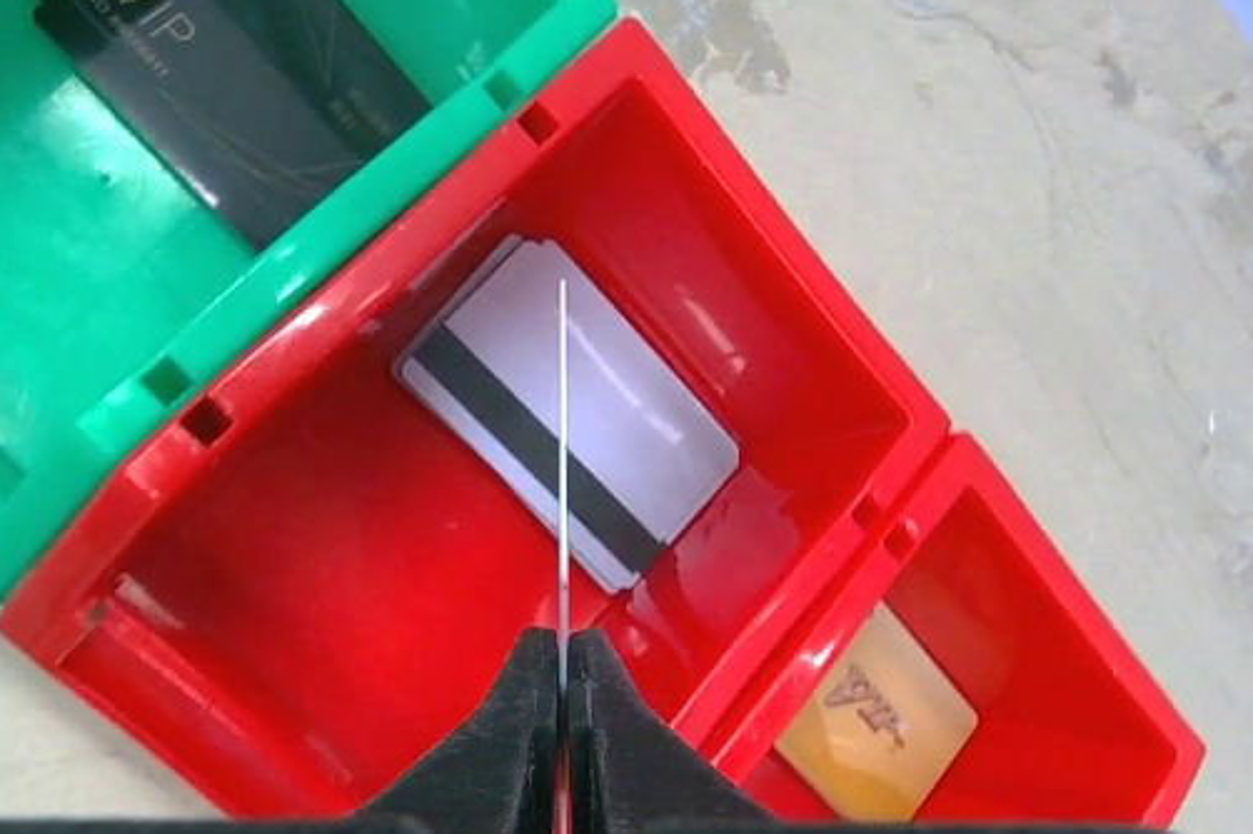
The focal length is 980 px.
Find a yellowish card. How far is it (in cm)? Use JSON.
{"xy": [884, 722], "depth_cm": 30.4}
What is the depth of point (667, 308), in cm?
26.4
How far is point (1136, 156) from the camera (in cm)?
36.8
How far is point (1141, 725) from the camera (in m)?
0.260
